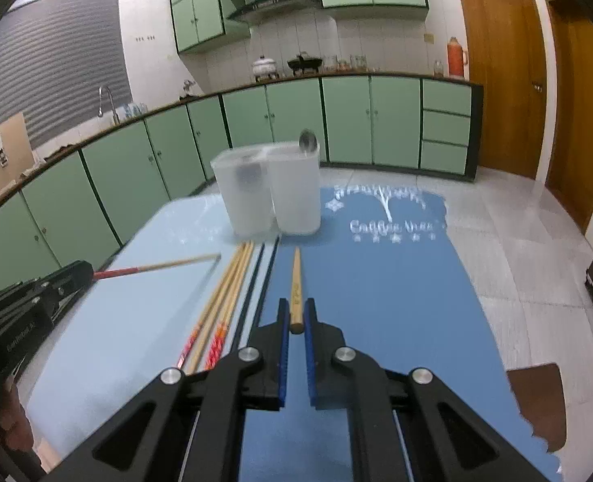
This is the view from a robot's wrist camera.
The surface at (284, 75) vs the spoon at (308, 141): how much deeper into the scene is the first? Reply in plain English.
It's 174.5 cm deeper.
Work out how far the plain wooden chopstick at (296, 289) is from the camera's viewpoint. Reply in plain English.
14.3 cm, roughly.
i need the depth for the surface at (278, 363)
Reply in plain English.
Roughly 7.1 cm.
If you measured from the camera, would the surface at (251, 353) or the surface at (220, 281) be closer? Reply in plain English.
the surface at (251, 353)
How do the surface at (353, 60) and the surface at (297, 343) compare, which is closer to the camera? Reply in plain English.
Closer: the surface at (297, 343)
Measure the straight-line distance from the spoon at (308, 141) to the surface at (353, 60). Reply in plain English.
~169.7 cm
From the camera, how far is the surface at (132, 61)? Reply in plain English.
That's 142.1 cm.
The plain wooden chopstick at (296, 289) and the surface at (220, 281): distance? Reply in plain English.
The distance is about 19.4 cm.
